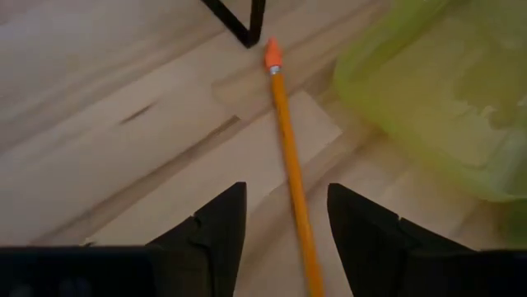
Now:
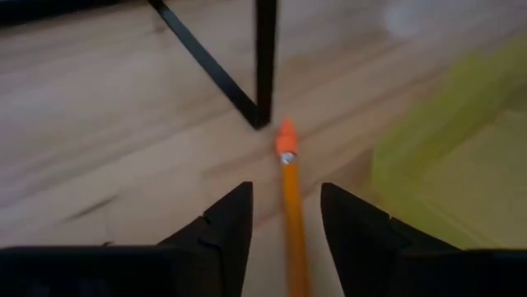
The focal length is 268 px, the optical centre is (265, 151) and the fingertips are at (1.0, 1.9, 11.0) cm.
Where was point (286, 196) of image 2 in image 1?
[276, 99]
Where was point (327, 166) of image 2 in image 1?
[304, 73]
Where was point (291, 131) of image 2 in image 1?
[276, 48]
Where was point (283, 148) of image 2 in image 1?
[271, 61]
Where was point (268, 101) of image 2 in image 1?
[260, 20]
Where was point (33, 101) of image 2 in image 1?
[33, 31]
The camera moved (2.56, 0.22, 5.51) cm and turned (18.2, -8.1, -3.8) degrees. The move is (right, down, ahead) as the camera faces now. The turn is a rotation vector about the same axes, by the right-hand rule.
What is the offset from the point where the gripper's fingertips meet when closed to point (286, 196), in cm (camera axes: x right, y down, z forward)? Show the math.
Match in image 1: (276, 99)
Lens distortion: small
Corrected for the turn = (276, 99) rotated by (-18.2, 8.1, 3.8) degrees = (315, 187)
Shift in x = 315 − 286 = 29 px
Pixels from centre = 315 − 265 = 50 px
Depth = (focal length × move right − pixels from centre × move ahead) ÷ shift = (268 × 2.56 − 50 × 5.51) ÷ 29 = (686.08 − 275.5) ÷ 29 = 410.58 ÷ 29 = 14.2 cm
Right of the camera = (x − centre x) × depth ÷ focal length = (286 − 265) × 14.2 ÷ 268 = 1.1 cm
Down from the camera = (y − centre y) × depth ÷ focal length = (196 − 151) × 14.2 ÷ 268 = 2.4 cm
Offset = (right, down, depth) − fingertips = (1.1, 2.4, 14.2) − (1.0, 1.9, 11.0) = (0.1, 0.5, 3.2) cm
Is that point where the fingertips would close? no
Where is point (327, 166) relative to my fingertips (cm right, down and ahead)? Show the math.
Match in image 1: (304, 73)
Lens distortion: small
Corrected for the turn = (304, 73) rotated by (-18.2, 8.1, 3.8) degrees = (344, 163)
Shift in x = 344 − 327 = 17 px
Pixels from centre = 344 − 265 = 79 px
Depth = (focal length × move right − pixels from centre × move ahead) ÷ shift = (268 × 2.56 − 79 × 5.51) ÷ 17 = (686.08 − 435.29) ÷ 17 = 250.79 ÷ 17 = 14.8 cm
Right of the camera = (x − centre x) × depth ÷ focal length = (327 − 265) × 14.8 ÷ 268 = 3.4 cm
Down from the camera = (y − centre y) × depth ÷ focal length = (166 − 151) × 14.8 ÷ 268 = 0.8 cm
Offset = (right, down, depth) − fingertips = (3.4, 0.8, 14.8) − (1.0, 1.9, 11.0) = (2.4, -1.1, 3.8) cm
Is that point where the fingertips would close? no
